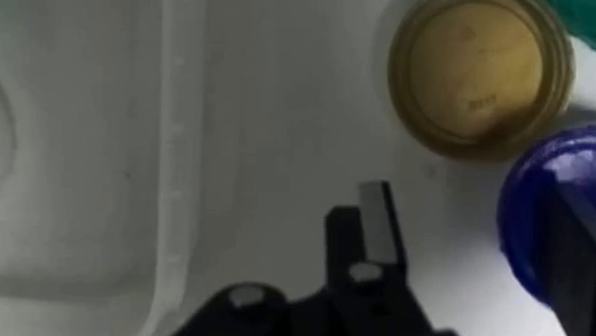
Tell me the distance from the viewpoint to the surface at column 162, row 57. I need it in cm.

approximately 19.8cm

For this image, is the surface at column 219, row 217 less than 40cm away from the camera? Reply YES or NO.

YES

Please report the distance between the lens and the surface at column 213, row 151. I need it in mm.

approximately 201mm

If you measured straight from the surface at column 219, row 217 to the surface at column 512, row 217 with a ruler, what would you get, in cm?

approximately 6.9cm

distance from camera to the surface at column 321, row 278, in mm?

approximately 203mm

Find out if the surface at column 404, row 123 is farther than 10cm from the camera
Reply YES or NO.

YES

